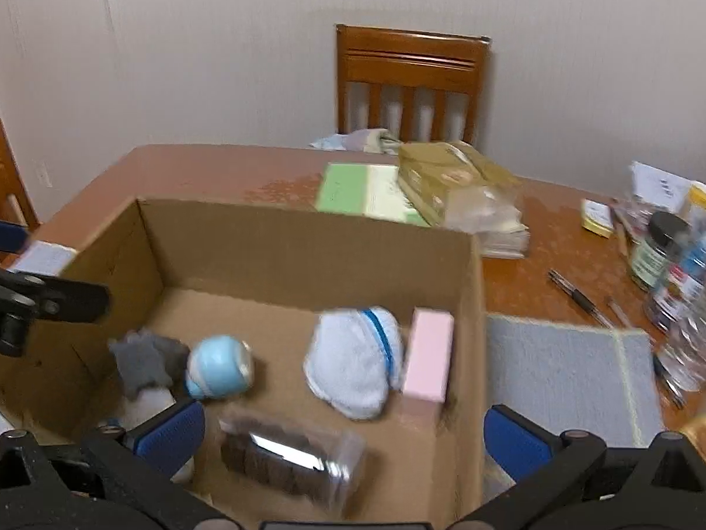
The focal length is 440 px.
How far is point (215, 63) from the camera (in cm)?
109.0
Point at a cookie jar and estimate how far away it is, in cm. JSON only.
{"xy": [291, 459], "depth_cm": 24.1}
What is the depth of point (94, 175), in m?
1.47
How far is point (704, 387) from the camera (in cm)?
31.3
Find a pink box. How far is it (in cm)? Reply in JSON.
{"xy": [427, 363], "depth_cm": 30.2}
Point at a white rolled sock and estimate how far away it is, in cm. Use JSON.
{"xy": [355, 363], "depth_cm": 30.4}
